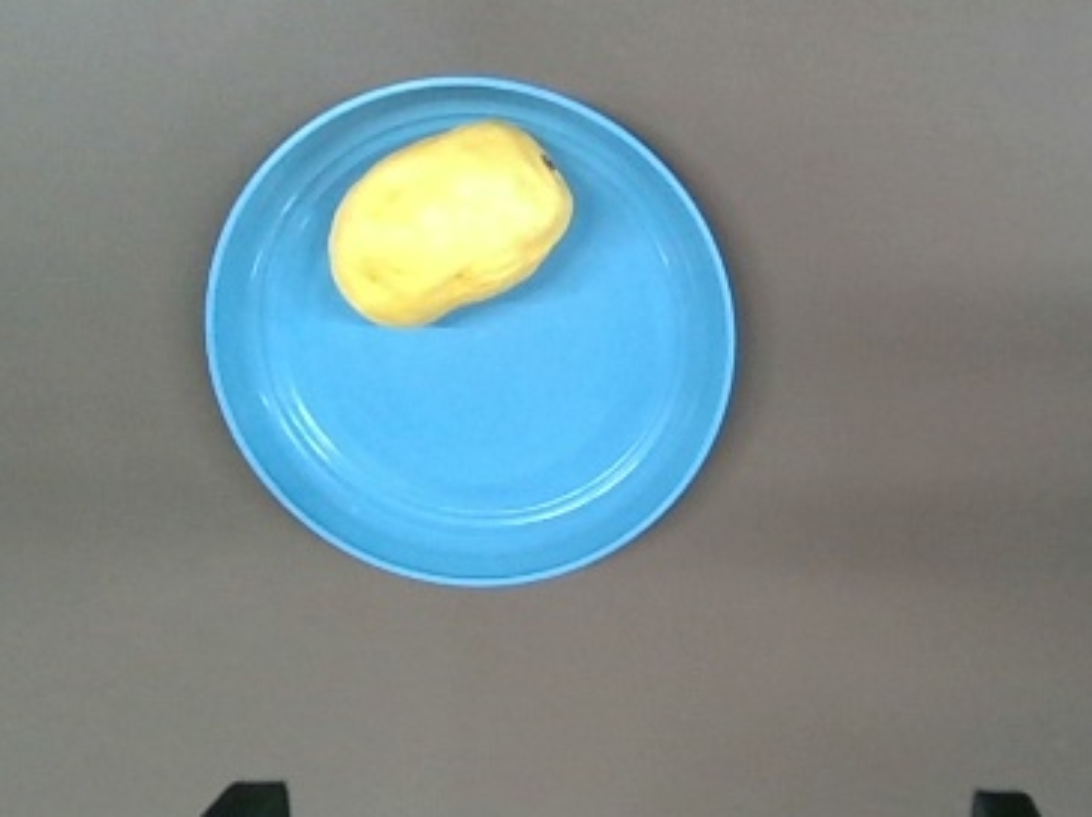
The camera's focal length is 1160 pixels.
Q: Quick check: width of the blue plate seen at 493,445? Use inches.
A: That'd be about 7.9 in.
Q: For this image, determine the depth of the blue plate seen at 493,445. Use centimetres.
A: The depth is 46.6 cm.
